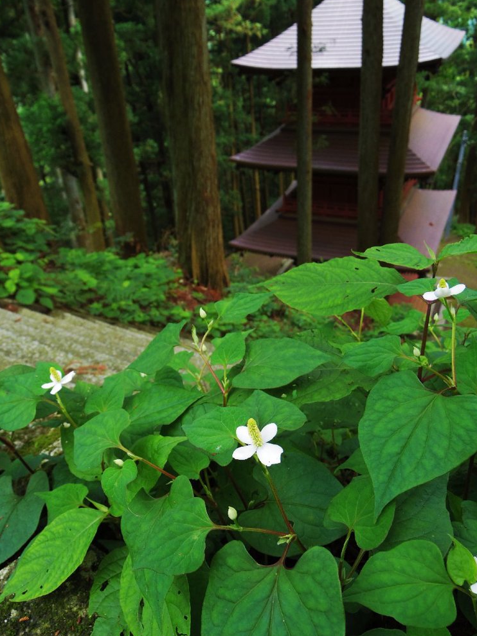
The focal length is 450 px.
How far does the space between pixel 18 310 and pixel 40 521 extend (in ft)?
10.9

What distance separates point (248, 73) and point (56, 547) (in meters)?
10.3

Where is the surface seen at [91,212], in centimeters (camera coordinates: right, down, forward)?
(-302, -217, 922)

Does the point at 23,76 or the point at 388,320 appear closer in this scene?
the point at 388,320

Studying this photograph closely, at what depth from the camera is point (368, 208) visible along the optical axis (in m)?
7.67

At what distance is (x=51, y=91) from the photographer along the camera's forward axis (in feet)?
28.9

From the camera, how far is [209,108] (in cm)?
577

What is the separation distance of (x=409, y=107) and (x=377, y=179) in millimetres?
1180

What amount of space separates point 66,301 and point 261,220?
660 cm

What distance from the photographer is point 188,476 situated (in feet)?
2.42

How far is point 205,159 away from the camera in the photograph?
5862 mm

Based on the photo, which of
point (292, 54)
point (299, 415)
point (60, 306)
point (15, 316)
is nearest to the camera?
point (299, 415)

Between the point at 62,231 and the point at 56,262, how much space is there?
2083 millimetres

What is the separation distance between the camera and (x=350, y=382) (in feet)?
2.45

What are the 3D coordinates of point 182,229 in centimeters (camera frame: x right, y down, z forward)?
(-78, -124, 625)

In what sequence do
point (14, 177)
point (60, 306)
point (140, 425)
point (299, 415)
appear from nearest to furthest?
point (299, 415)
point (140, 425)
point (60, 306)
point (14, 177)

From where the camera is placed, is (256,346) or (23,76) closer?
(256,346)

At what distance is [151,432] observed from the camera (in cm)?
84

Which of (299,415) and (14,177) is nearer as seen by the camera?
(299,415)

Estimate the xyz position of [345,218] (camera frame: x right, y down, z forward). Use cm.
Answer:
(234, -218, 976)

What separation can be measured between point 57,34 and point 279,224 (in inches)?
226

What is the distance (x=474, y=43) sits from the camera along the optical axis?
15.4 metres

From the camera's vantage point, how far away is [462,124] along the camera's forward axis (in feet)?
51.7
